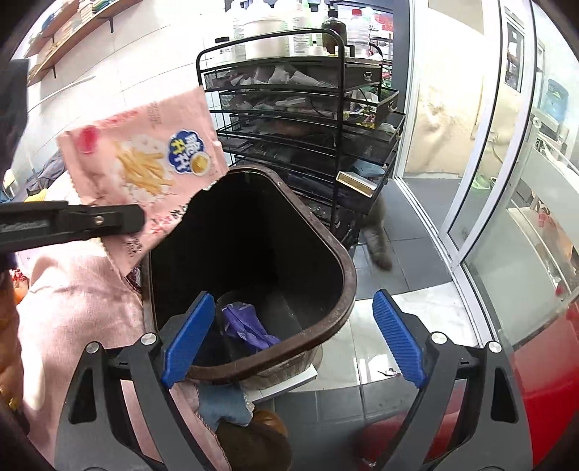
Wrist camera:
the spot at pixel 264,290 camera range (centimeters): 53.2
estimated depth of the spot at pixel 123,196 (centimeters): 11.8
measured depth of the spot at pixel 125,251 (centimeters): 12.0
the spot at pixel 147,77 z distance from camera (centimeters): 84.1
